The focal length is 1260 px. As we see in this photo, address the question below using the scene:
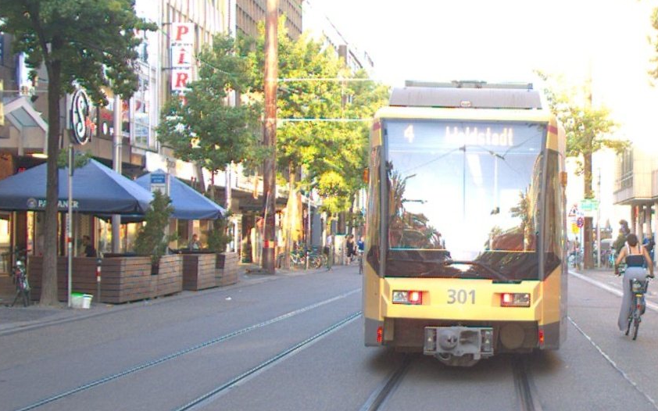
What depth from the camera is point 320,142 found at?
57734 millimetres

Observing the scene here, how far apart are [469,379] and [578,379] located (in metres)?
1.26

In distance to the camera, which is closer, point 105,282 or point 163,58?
point 105,282

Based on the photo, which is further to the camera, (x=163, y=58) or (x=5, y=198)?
(x=163, y=58)

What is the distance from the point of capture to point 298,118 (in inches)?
2362

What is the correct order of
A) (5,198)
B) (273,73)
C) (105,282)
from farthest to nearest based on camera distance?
(273,73) → (5,198) → (105,282)

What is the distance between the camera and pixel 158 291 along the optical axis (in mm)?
32222

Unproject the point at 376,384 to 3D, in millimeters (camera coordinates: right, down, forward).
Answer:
(508, 1835, 13582)

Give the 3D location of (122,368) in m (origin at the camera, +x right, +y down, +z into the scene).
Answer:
(-2.44, 1.86, 15.52)

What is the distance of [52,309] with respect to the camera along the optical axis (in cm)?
2655

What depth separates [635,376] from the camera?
1459 cm

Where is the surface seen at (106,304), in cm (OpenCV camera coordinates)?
(-482, 208, 2855)

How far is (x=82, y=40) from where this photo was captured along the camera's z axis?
93.0ft

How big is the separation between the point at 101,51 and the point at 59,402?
17.4m

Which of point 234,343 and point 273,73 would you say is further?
point 273,73

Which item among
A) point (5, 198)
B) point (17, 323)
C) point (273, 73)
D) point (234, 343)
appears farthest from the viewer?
point (273, 73)

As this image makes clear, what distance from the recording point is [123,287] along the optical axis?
2925 centimetres

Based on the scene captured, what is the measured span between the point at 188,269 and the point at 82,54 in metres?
8.51

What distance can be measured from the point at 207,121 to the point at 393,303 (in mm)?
29715

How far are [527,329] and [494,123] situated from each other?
7.57ft

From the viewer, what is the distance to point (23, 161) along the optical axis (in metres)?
37.9

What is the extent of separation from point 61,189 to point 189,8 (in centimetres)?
2720

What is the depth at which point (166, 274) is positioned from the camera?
3298cm
